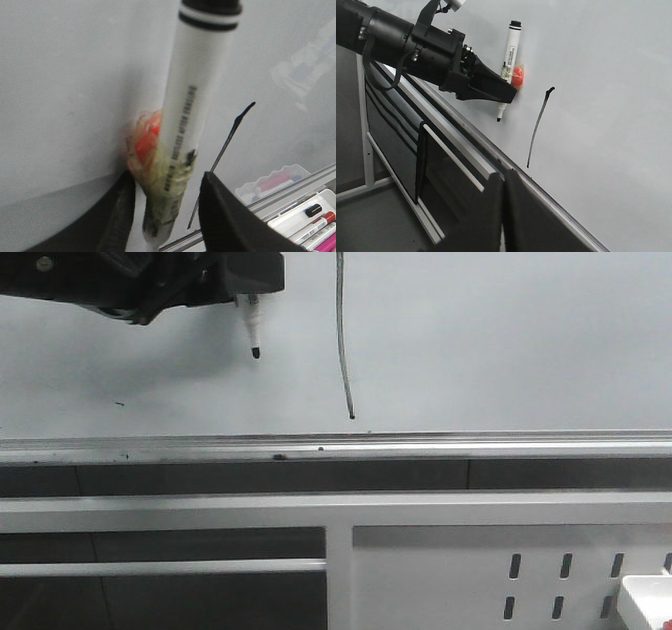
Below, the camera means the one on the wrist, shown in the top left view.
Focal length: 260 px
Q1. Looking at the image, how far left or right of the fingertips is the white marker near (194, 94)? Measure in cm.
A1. 0.8 cm to the right

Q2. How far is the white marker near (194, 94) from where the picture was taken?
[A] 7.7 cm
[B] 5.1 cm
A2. [A]

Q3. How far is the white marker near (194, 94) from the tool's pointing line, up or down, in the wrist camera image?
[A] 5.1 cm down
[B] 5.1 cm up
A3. [B]

